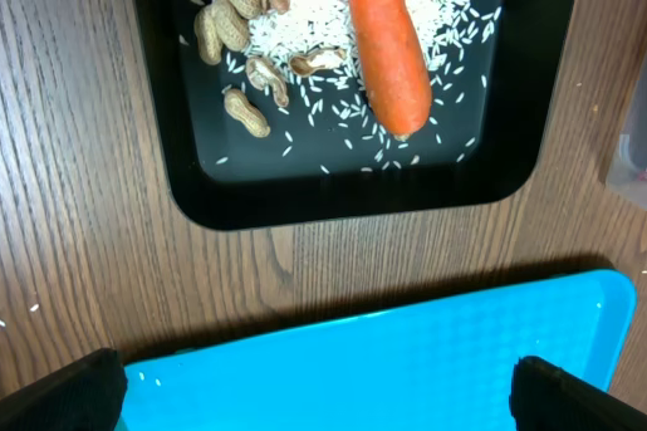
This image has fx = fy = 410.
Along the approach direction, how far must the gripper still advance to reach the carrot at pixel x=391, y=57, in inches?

Something like 5.2 inches.

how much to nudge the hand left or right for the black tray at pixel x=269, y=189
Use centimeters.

2.8 centimeters to the left or so.

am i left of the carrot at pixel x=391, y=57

yes

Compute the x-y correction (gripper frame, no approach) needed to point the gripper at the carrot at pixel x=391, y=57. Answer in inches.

It's 1.3 inches to the right and 2.4 inches up in the gripper's frame.

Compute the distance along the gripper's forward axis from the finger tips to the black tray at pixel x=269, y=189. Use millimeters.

I'd say 145 millimeters.

